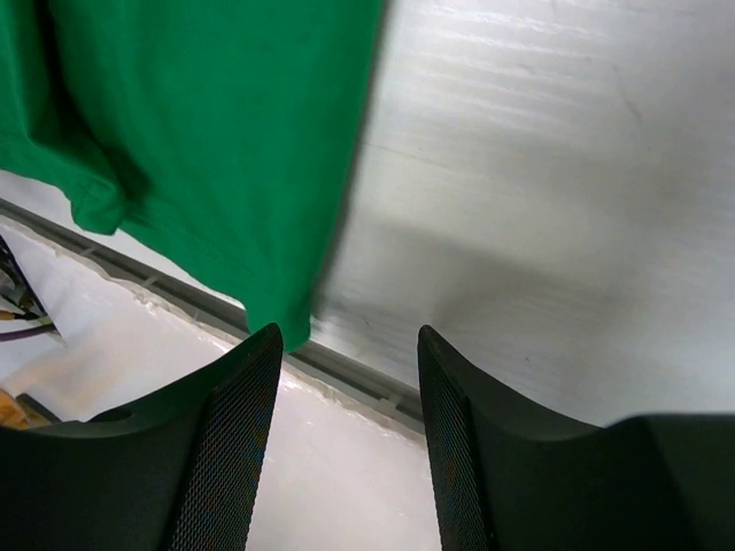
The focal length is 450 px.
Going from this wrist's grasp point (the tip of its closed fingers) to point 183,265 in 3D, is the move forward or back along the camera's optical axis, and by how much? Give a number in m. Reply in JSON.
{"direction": "forward", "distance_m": 0.042}

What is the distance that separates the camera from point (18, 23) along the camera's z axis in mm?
134

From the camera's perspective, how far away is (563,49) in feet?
0.287

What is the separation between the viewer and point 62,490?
47 mm

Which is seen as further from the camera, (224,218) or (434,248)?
(224,218)

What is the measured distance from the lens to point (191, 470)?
0.071 meters

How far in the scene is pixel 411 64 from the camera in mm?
104

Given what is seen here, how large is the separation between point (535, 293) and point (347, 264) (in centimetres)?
6.1

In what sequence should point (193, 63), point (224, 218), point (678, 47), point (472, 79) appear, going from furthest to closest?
point (224, 218) > point (193, 63) > point (472, 79) > point (678, 47)

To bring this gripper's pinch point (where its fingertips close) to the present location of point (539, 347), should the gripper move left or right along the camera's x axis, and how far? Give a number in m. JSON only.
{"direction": "right", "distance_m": 0.057}

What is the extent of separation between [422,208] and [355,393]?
0.100m

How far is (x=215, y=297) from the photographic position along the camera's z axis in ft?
0.697

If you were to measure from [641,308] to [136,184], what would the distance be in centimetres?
17.7

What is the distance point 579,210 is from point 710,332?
4.2 centimetres

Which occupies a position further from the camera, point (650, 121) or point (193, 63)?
point (193, 63)

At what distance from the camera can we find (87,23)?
141 millimetres

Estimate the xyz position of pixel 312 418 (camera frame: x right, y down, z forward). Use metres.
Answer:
(-0.027, 0.066, 0.219)

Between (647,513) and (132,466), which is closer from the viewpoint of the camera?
(647,513)

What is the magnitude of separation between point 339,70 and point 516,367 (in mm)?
100

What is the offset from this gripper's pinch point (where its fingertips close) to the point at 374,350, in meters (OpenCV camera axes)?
(0.009, 0.010, 0.023)

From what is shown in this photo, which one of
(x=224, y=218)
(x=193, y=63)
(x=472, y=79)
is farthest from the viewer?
(x=224, y=218)

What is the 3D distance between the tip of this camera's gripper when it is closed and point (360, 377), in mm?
45

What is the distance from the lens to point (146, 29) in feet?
0.423

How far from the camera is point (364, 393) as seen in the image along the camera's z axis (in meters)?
0.192

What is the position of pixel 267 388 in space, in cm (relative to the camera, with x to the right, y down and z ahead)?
(-2.8, 2.9, 12.4)

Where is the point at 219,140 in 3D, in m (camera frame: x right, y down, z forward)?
(-0.047, -0.045, 0.142)

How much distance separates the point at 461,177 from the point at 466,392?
54mm
